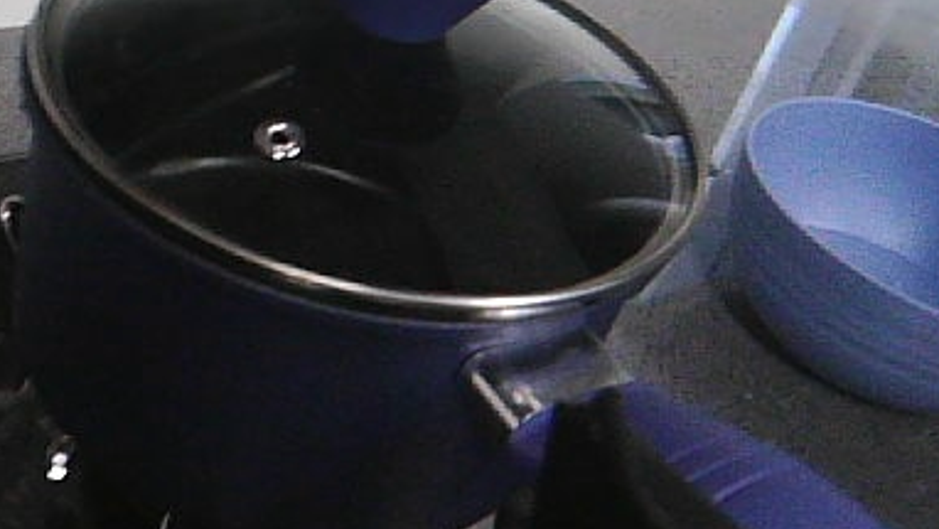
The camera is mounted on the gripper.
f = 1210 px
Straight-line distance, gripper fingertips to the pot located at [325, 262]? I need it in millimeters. 118
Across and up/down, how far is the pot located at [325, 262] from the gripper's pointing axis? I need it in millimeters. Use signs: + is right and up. (7, -33)
